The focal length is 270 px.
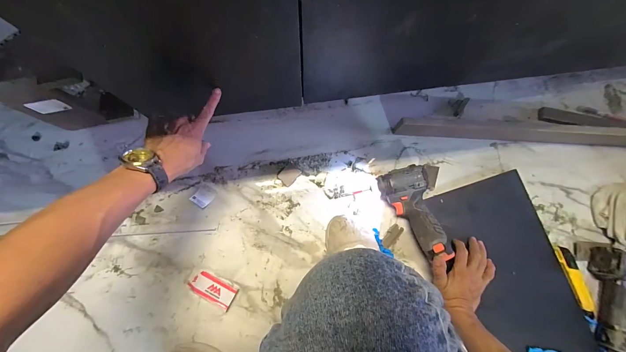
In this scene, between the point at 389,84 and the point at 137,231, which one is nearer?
the point at 137,231

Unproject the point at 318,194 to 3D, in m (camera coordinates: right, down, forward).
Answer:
(0.014, 0.043, 0.630)

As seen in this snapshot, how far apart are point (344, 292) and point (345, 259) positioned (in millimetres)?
31

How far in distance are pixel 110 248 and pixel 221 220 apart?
9.46 inches

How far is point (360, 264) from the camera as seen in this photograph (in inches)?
7.38

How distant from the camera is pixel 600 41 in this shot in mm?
557

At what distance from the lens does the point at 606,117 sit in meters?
0.649

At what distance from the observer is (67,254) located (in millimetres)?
258

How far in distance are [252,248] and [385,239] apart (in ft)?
0.981

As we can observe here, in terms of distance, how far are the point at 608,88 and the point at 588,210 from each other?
1.098ft

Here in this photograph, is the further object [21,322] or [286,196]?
[286,196]

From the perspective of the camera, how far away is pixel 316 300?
169 millimetres

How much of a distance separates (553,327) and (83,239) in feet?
2.825

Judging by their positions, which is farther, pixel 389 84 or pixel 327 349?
pixel 389 84

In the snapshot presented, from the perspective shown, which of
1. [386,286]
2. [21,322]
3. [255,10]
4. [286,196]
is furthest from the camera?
[286,196]

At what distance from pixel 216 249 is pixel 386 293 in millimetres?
516

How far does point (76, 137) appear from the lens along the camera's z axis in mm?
624

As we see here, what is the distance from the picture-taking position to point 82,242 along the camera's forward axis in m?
0.273

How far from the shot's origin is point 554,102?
66.4 centimetres

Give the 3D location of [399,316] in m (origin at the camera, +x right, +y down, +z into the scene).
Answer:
(0.049, 0.079, 0.153)

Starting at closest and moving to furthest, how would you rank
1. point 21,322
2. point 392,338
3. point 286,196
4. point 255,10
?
point 392,338 → point 21,322 → point 255,10 → point 286,196

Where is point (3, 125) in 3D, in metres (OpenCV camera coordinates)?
(-0.721, -0.117, 0.632)

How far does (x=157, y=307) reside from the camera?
0.572m
